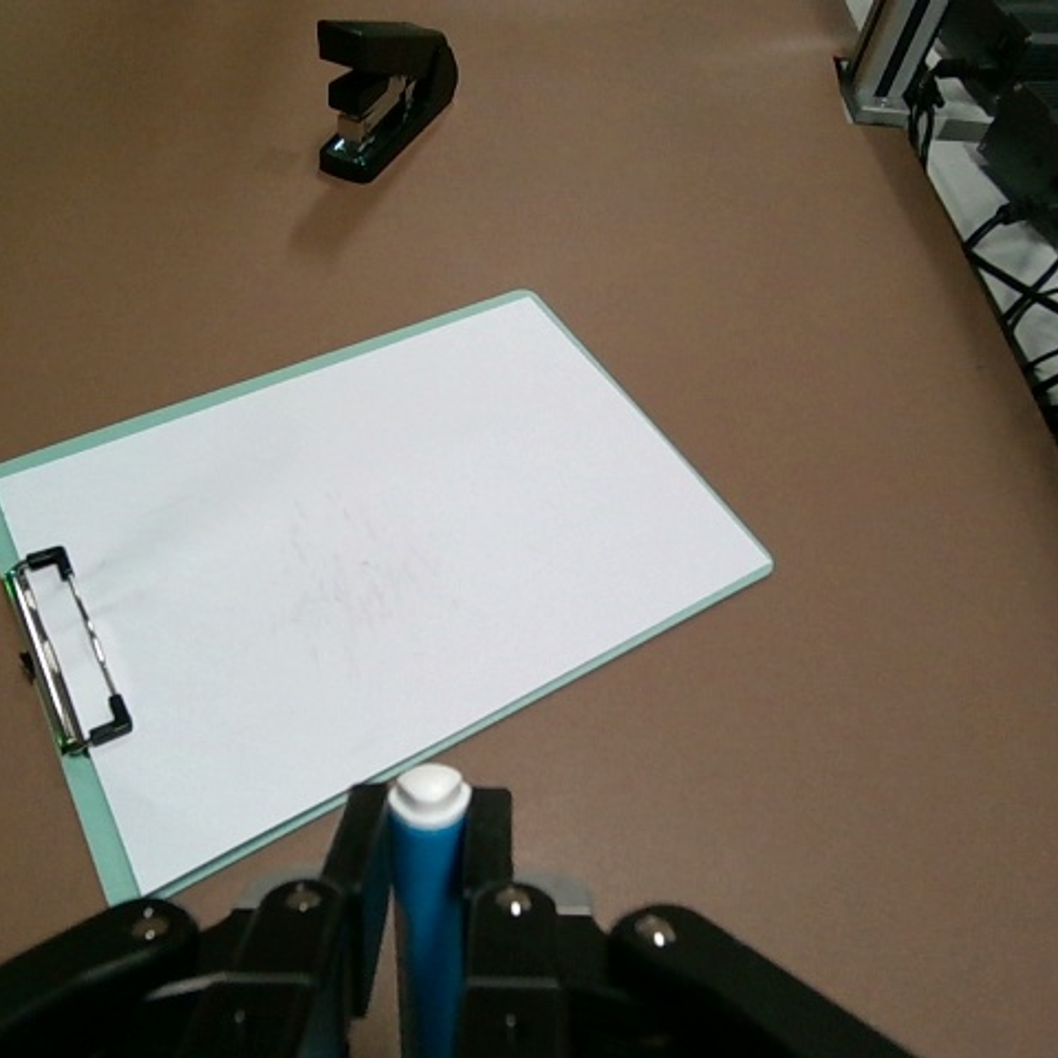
Operator: The clipboard is how far from the camera?
Robot: 37.5 centimeters
Operator: The blue marker is how far from the camera?
Robot: 14.5 centimeters
Operator: width of the clipboard?
Robot: 30.8 centimeters
